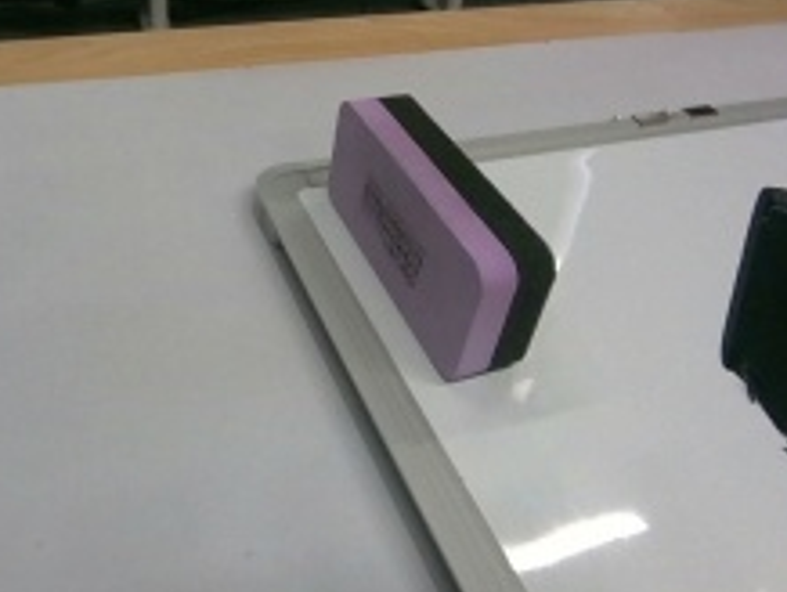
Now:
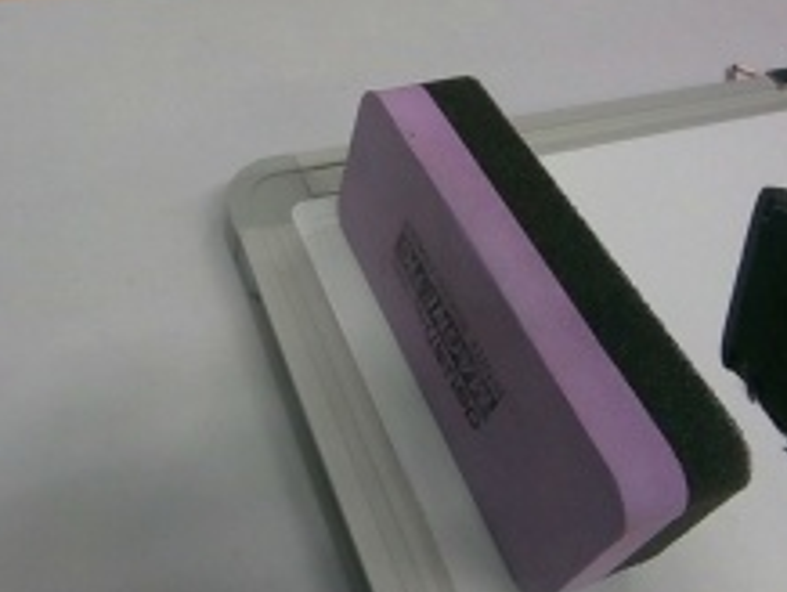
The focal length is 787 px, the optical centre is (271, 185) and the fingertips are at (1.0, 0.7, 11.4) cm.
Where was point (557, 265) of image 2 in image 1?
[452, 178]
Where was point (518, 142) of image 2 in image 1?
[433, 124]
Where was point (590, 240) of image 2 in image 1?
[473, 167]
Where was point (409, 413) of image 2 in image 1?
[376, 298]
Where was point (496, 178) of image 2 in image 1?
[420, 142]
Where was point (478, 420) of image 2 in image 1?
[413, 279]
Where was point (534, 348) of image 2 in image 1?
[436, 214]
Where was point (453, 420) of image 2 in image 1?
[400, 290]
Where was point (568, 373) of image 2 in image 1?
[454, 222]
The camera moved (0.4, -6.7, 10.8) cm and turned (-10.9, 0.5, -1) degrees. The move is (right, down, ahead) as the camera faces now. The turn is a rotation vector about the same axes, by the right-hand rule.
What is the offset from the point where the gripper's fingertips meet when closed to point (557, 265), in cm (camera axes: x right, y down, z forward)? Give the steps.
Same point in image 1: (452, 178)
Lens distortion: small
Corrected for the turn = (452, 178) rotated by (10.9, -0.5, 1) degrees = (450, 30)
Disparity in y = 30 - 265 = -235 px
Pixels from centre = 30 - 185 = -155 px
Depth = (focal length * move down - pixels from centre * move ahead) / disparity = (787 * (-6.7) - (-155) * 10.8) / (-235) = (-5272.9 - (-1674)) / (-235) = -3598.9 / (-235) = 15.3 cm
Right of the camera = (x - centre x) * depth / focal length = (557 - 271) * 15.3 / 787 = 5.6 cm
Down from the camera = (y - centre y) * depth / focal length = (265 - 185) * 15.3 / 787 = 1.6 cm
Offset = (right, down, depth) - fingertips = (5.6, 1.6, 15.3) - (1.0, 0.7, 11.4) = (4.6, 0.9, 3.9) cm
Would closing now pinch that exact spot? no
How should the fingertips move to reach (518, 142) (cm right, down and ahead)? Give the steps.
Same point in image 1: (433, 124)
Lens distortion: small
Corrected for the turn = (433, 124) rotated by (10.9, -0.5, 1) degrees = (434, -28)
Disparity in y = -28 - 142 = -170 px
Pixels from centre = -28 - 185 = -213 px
Depth = (focal length * move down - pixels from centre * move ahead) / disparity = (787 * (-6.7) - (-213) * 10.8) / (-170) = (-5272.9 - (-2300.4)) / (-170) = -2972.5 / (-170) = 17.5 cm
Right of the camera = (x - centre x) * depth / focal length = (518 - 271) * 17.5 / 787 = 5.5 cm
Down from the camera = (y - centre y) * depth / focal length = (142 - 185) * 17.5 / 787 = -1.0 cm
Offset = (right, down, depth) - fingertips = (5.5, -1.0, 17.5) - (1.0, 0.7, 11.4) = (4.5, -1.7, 6.1) cm
Would closing now pinch that exact spot? no
